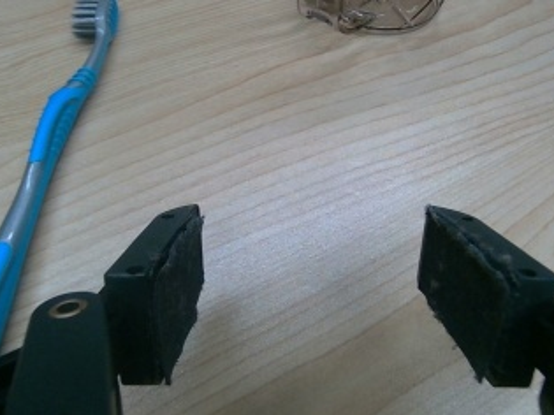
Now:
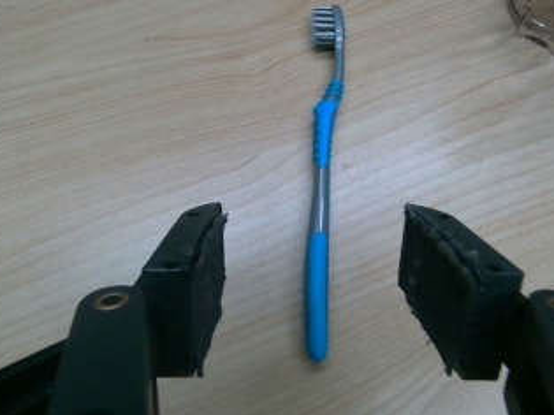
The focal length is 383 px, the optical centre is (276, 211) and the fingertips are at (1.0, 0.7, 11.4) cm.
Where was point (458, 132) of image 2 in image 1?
[234, 118]
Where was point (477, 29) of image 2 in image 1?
[275, 16]
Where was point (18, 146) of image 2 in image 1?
out of view
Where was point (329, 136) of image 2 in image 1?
[54, 126]
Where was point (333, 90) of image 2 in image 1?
[78, 76]
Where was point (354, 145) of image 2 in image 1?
[104, 138]
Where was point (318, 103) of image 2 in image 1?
[56, 92]
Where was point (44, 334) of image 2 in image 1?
out of view
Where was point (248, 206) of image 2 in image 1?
out of view
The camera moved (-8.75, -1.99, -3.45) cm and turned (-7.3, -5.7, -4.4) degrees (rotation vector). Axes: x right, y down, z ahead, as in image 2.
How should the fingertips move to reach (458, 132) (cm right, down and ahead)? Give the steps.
Match in image 1: (234, 118)
Lens distortion: small
With the camera's turn undone = (234, 118) rotated by (7.3, 5.7, 4.4) degrees = (281, 63)
Parallax in x = 281 − 458 = -177 px
Pixels from centre = 281 − 276 = 5 px
Depth = (focal length × move right − pixels from centre × move ahead) ÷ parallax = (383 × (-8.75) − 5 × (-3.45)) ÷ (-177) = (-3351.25 − (-17.25)) ÷ (-177) = -3334 ÷ (-177) = 18.8 cm
Right of the camera = (x − centre x) × depth ÷ focal length = (458 − 276) × 18.8 ÷ 383 = 8.9 cm
Down from the camera = (y − centre y) × depth ÷ focal length = (132 − 211) × 18.8 ÷ 383 = -3.9 cm
Offset = (right, down, depth) − fingertips = (8.9, -3.9, 18.8) − (1.0, 0.7, 11.4) = (7.9, -4.6, 7.4) cm
Between the fingers? no
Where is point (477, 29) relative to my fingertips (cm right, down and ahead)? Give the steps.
Match in image 1: (275, 16)
Lens distortion: small
With the camera's turn undone = (275, 16) rotated by (7.3, 5.7, 4.4) degrees = (333, -50)
Parallax in x = 333 − 477 = -144 px
Pixels from centre = 333 − 276 = 57 px
Depth = (focal length × move right − pixels from centre × move ahead) ÷ parallax = (383 × (-8.75) − 57 × (-3.45)) ÷ (-144) = (-3351.25 − (-196.65)) ÷ (-144) = -3154.6 ÷ (-144) = 21.9 cm
Right of the camera ≈ 11.6 cm
Down from the camera ≈ -10.6 cm
Offset = (right, down, depth) − fingertips = (11.6, -10.6, 21.9) − (1.0, 0.7, 11.4) = (10.6, -11.3, 10.5) cm
Between the fingers? no
